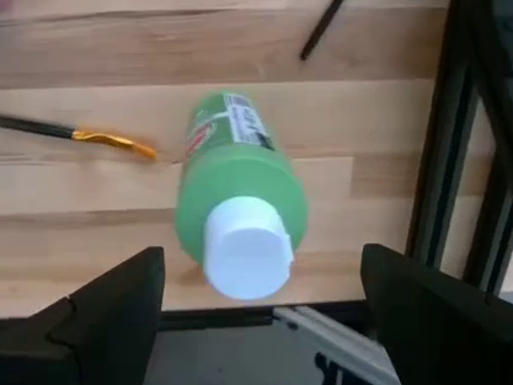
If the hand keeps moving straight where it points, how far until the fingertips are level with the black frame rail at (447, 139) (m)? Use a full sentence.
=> Along the tool axis, the black frame rail at (447, 139) sits beyond the tool tip by 0.152 metres.
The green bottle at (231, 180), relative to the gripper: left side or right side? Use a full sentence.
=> With respect to the fingers, the green bottle at (231, 180) is located on the left.
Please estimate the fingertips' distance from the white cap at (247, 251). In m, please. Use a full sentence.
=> The straight-line distance between the gripper tips and the white cap at (247, 251) is 0.012 metres.
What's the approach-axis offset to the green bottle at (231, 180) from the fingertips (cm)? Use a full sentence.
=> In the gripper's forward direction, the gap from the tips to the green bottle at (231, 180) measures 3.2 centimetres.
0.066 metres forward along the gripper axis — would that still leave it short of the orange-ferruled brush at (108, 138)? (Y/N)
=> Y
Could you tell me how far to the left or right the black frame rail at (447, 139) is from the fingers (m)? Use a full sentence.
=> The arm's lateral step to align the jaws with the black frame rail at (447, 139) is 0.126 metres right.
